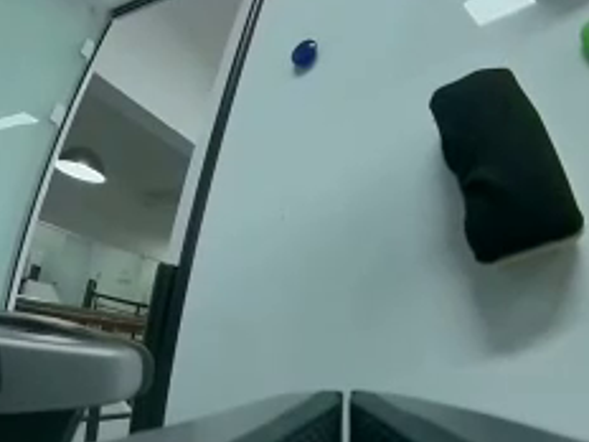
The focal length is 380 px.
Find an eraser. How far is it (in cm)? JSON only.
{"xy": [503, 163], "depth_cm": 18.0}
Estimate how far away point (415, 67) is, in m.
0.29
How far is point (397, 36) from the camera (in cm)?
30.8
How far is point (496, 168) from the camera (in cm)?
18.2
